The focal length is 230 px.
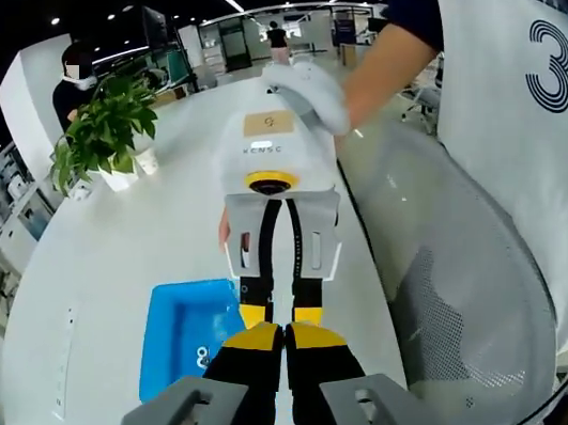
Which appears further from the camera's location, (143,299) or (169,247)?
(169,247)

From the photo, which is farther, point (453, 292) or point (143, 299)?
point (143, 299)

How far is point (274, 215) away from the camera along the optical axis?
6.64 inches

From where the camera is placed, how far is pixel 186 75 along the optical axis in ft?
4.658

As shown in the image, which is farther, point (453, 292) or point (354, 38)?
point (354, 38)

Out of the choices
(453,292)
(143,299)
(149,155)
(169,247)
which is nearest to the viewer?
(453,292)

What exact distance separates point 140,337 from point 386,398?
0.357 metres

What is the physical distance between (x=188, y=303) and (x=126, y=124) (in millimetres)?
510

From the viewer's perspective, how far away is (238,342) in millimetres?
82

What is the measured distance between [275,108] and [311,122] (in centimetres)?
2.2

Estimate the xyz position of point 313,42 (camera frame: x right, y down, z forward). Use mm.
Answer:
(748, -4271, 4438)

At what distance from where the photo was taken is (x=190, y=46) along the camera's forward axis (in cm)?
409.7

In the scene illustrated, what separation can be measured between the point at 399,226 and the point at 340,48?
18.413 ft

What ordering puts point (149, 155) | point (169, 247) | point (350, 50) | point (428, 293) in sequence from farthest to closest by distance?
point (350, 50), point (149, 155), point (169, 247), point (428, 293)

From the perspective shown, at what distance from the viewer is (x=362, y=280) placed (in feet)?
0.934

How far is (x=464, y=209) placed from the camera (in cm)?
21.4

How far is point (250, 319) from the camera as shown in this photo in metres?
0.155

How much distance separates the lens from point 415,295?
250 mm

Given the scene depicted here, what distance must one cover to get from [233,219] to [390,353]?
232 millimetres

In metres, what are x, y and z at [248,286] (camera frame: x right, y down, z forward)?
(-0.026, 0.055, 0.161)

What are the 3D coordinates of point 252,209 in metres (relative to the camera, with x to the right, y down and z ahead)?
(-0.023, -0.002, 0.166)

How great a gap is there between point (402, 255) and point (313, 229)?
20.4cm

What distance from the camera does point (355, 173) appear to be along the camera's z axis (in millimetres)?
415
